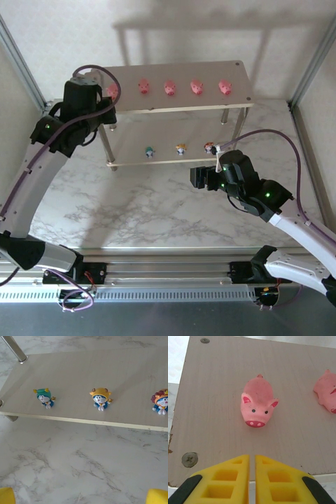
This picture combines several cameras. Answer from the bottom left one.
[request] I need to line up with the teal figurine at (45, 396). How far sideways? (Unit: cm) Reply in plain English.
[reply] The TCP must translate sideways to align with the teal figurine at (45, 396), by 7.2cm left.
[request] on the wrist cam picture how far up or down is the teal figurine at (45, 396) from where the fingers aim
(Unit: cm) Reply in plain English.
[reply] The up/down move of the end effector in its own frame that lines it up with the teal figurine at (45, 396) is 0.4cm up.
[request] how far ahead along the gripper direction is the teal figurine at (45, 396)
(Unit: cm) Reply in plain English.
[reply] The fingertips would come level with the teal figurine at (45, 396) after a forward move of 26.0cm.
